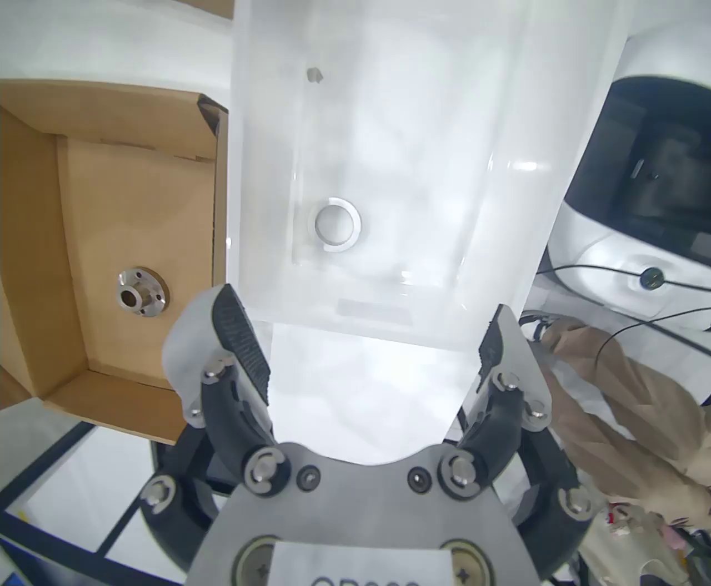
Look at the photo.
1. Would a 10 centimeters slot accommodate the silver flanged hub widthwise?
Yes
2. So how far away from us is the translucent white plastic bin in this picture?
22.9 centimeters
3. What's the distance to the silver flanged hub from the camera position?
27.4 centimeters
